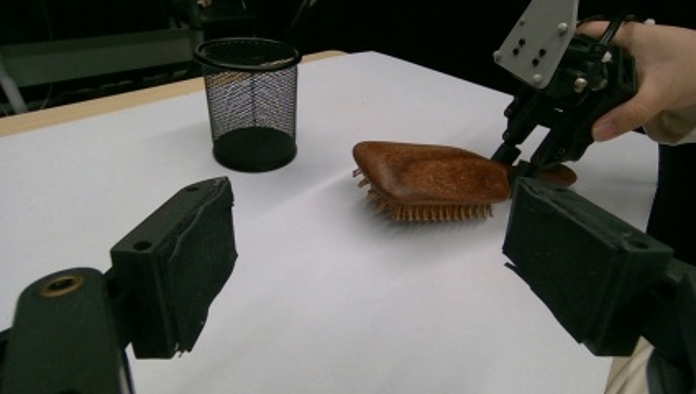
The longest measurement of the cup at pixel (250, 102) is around 0.13 m.
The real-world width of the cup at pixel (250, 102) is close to 0.08 m.
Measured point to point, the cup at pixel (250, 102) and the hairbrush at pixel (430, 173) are 0.16 m apart.
